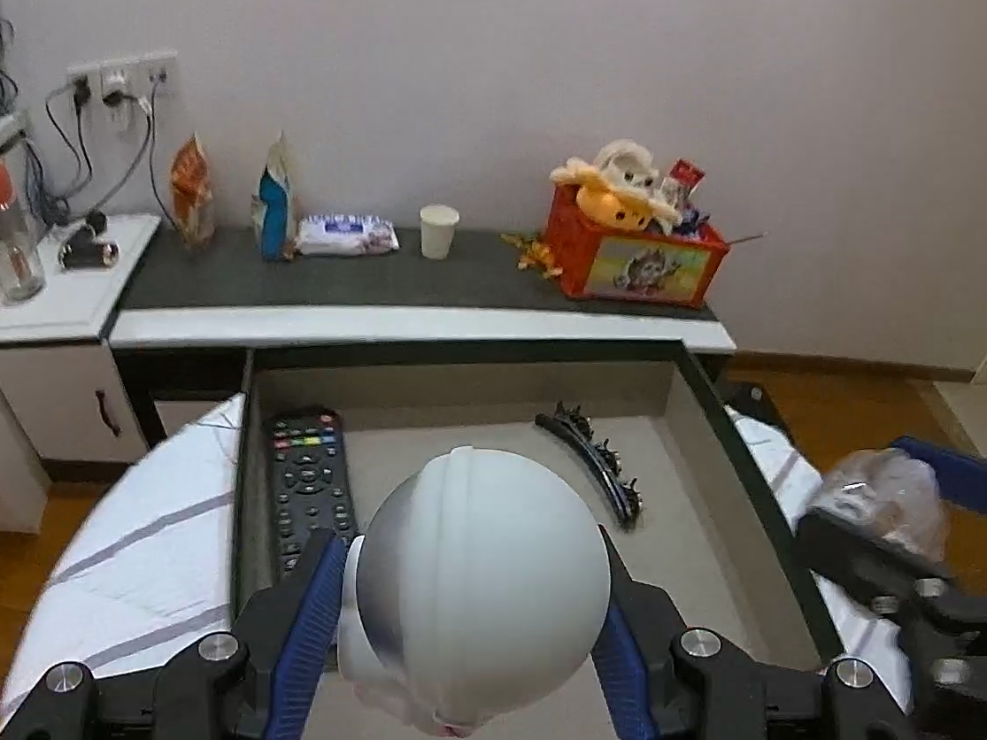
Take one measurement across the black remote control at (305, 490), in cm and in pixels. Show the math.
True size ≈ 4.3 cm
Opposite edges: (270, 496), (348, 484)
Size in the image = √((348 − 270)² + (496 − 484)²) = 79 px
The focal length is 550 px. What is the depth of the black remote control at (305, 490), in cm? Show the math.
Depth = focal length × true size ÷ size in the image = 550 × 4.3 ÷ 79 = 29.9 cm
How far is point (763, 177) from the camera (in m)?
1.12
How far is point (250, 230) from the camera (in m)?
1.04
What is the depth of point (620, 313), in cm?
100.9
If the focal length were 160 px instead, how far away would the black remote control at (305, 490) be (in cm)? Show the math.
Depth = focal length × true size ÷ size in the image = 160 × 4.3 ÷ 79 = 8.7 cm
